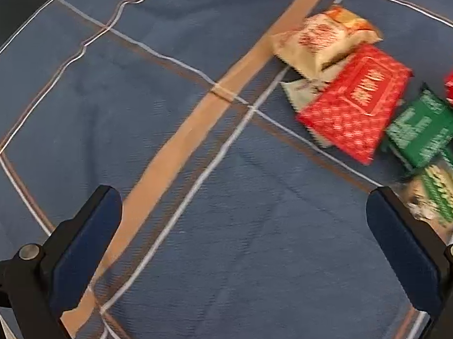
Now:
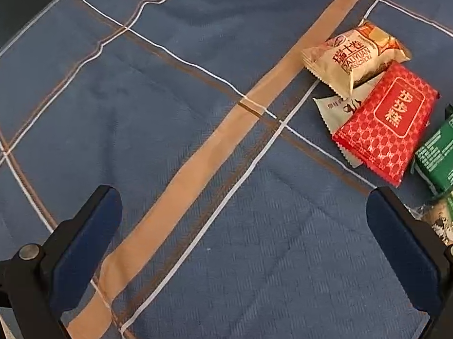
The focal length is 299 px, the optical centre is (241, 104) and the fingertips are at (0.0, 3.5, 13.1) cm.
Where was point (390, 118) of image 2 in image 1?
[358, 96]
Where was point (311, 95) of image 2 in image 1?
[280, 80]
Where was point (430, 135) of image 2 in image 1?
[401, 112]
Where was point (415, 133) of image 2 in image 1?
[385, 110]
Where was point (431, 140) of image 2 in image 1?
[402, 117]
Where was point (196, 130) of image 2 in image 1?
[170, 120]
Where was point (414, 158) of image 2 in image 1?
[385, 135]
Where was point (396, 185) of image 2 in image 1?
[367, 164]
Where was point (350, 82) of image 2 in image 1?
[316, 64]
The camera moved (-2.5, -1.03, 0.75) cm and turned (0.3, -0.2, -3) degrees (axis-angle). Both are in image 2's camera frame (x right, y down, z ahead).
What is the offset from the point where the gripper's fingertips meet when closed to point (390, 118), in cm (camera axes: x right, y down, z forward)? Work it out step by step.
Match in image 1: (358, 96)
Lens distortion: too large to triangulate
Depth by eye ≈ 21.5 cm
Right of the camera ≈ 11.7 cm
Down from the camera ≈ 1.1 cm
Offset = (right, down, depth) - fingertips = (11.7, 1.1, 21.5) - (0.0, 3.5, 13.1) = (11.7, -2.4, 8.4) cm
Between the fingers? no
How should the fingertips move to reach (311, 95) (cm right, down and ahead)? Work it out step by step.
Match in image 1: (280, 80)
Lens distortion: small
Without the rotation = (280, 80) rotated by (-0.3, 0.2, 3) degrees = (282, 84)
Parallax in x = 282 - 311 = -29 px
Pixels from centre = 282 - 241 = 41 px
Depth = (focal length × move right - pixels from centre × move ahead) / parallax = (299 × (-2.5) - 41 × 0.75) / (-29) = (-747.5 - 30.75) / (-29) = -778.25 / (-29) = 26.8 cm
Right of the camera = (x - centre x) × depth / focal length = (311 - 241) × 26.8 / 299 = 6.3 cm
Down from the camera = (y - centre y) × depth / focal length = (95 - 104) × 26.8 / 299 = -0.8 cm
Offset = (right, down, depth) - fingertips = (6.3, -0.8, 26.8) - (0.0, 3.5, 13.1) = (6.3, -4.3, 13.7) cm
Between the fingers? no
